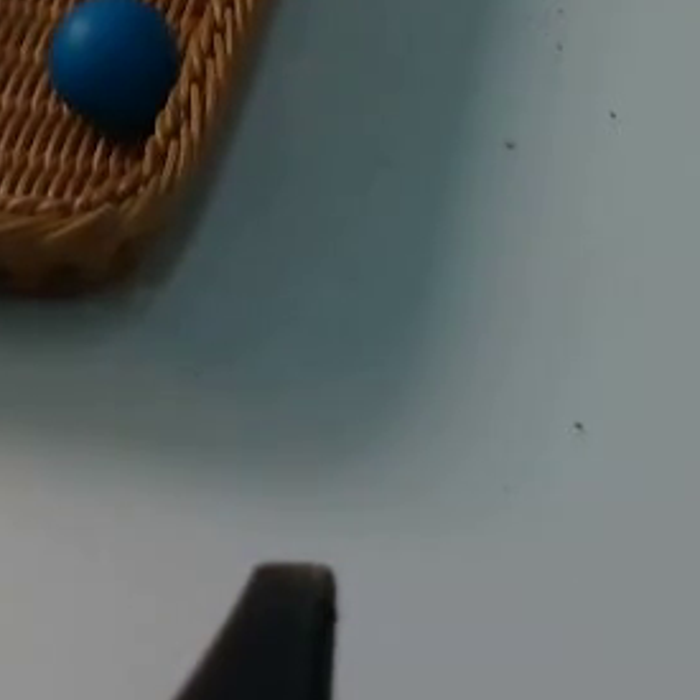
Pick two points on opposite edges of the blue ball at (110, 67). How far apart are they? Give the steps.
Real span: about 4.5 cm
Edge pixels: (85, 118), (144, 0)
Span in the image = sqrt((144 - 85)^2 + (118 - 0)^2) = 132 px
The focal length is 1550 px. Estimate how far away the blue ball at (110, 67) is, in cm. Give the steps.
Distance from the camera = focal length * real span / span in the image = 1550 * 4.5 / 132 = 52.8 cm
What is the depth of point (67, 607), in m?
0.433
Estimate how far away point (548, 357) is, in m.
0.488
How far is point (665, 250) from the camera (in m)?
0.517
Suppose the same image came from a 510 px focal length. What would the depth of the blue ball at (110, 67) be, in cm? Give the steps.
Distance from the camera = focal length * real span / span in the image = 510 * 4.5 / 132 = 17.4 cm
